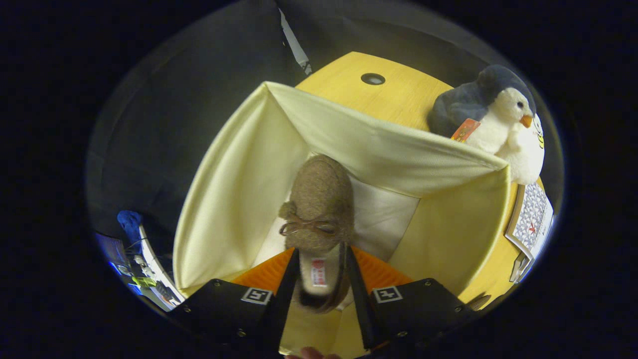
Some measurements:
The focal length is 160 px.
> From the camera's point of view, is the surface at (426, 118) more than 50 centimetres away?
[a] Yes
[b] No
b
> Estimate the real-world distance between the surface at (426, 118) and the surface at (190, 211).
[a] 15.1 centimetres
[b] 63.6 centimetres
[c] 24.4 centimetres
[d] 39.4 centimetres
d
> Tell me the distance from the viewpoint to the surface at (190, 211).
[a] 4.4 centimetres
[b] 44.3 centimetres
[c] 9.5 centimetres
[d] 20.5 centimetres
c
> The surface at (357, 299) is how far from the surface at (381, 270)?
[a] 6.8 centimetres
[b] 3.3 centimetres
b
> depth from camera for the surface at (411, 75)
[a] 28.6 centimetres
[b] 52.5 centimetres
a
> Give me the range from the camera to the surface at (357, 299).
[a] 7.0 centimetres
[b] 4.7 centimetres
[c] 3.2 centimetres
a
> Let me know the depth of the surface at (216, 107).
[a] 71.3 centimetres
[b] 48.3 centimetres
b
